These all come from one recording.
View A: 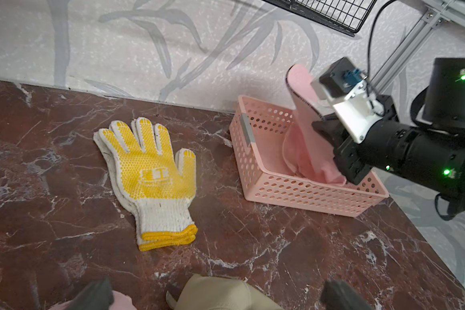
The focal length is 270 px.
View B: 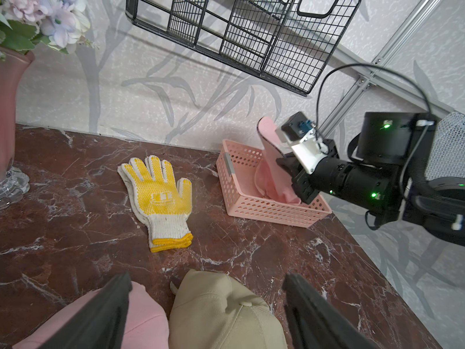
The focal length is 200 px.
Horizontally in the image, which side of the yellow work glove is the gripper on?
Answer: Right.
